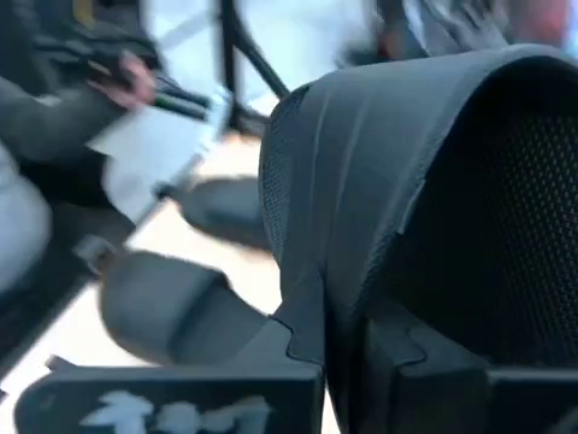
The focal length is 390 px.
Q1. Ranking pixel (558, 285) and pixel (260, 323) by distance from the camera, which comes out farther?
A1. Pixel (260, 323).

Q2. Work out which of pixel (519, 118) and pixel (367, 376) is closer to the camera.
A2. Pixel (367, 376).

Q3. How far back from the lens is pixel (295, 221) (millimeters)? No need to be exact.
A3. 132 mm.

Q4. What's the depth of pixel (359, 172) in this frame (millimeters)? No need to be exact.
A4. 97 mm.

